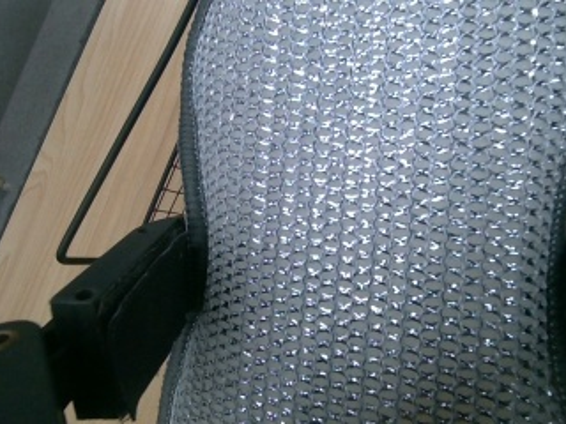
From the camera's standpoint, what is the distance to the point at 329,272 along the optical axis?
0.239ft

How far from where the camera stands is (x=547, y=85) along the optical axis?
0.07 m

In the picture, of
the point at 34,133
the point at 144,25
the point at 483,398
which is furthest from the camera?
the point at 34,133

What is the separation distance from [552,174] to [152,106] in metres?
0.31

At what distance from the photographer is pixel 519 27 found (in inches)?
2.59

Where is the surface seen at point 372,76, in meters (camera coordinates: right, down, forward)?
(0.017, -0.025, 0.071)

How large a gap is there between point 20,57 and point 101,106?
1.27m

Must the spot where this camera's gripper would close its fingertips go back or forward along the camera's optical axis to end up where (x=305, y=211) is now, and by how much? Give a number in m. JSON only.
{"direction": "back", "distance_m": 0.039}

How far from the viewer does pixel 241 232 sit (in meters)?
0.08

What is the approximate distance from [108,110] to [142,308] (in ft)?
1.03

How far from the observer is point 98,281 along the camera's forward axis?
66 millimetres

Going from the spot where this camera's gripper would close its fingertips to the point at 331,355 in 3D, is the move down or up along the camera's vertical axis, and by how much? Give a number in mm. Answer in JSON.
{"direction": "down", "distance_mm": 20}

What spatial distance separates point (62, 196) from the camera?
0.35m

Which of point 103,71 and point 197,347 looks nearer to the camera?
point 197,347

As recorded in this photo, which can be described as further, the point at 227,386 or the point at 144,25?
the point at 144,25

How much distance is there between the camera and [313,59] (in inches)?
2.88

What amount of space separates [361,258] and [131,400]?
47 millimetres

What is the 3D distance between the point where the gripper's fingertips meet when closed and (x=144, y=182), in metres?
0.25

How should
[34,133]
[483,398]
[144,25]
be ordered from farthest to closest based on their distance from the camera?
1. [34,133]
2. [144,25]
3. [483,398]

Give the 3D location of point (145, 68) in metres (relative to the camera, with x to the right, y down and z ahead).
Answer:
(-0.114, -0.121, 0.330)

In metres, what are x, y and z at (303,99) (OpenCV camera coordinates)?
(0.004, -0.022, 0.074)

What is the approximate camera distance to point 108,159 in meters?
0.17

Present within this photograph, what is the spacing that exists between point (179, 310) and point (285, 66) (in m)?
0.05

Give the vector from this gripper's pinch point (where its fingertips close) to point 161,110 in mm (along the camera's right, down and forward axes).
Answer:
(-116, -90, 207)

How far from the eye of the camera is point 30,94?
1279mm

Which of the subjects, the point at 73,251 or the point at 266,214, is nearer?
the point at 266,214
